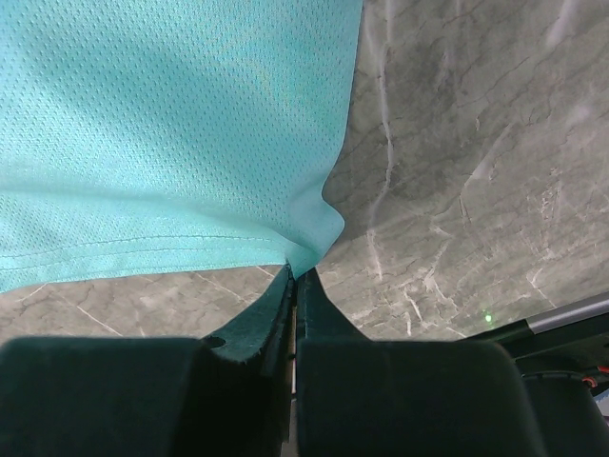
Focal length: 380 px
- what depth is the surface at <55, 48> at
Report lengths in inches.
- ~3.3 in.
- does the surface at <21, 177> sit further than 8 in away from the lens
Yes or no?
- No.
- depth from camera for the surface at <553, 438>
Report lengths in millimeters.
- ~179 mm.
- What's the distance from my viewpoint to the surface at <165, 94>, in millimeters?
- ~93 mm.
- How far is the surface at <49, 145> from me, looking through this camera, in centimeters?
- ~9.7 cm.
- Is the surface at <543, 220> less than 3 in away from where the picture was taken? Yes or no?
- No.
